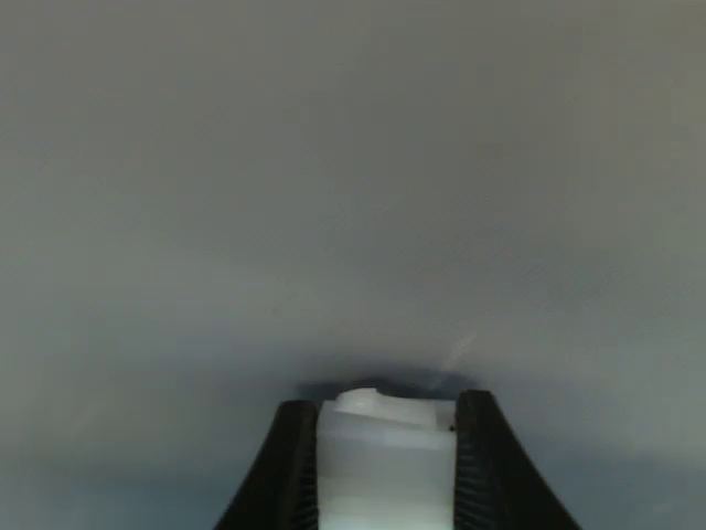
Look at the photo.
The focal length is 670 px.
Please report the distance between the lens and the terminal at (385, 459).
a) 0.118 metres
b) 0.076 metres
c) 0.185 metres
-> a)
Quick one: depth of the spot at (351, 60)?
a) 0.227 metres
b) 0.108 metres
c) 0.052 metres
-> b)
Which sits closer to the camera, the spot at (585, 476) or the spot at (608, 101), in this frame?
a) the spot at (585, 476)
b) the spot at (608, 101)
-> b)
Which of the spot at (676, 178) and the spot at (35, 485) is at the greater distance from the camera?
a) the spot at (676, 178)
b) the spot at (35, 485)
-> b)
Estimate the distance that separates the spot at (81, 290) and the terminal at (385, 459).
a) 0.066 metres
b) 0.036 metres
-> a)
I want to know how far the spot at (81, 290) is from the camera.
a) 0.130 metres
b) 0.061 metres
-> a)
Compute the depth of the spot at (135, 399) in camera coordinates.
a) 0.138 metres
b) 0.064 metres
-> a)
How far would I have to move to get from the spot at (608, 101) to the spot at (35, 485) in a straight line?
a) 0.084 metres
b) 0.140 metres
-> b)
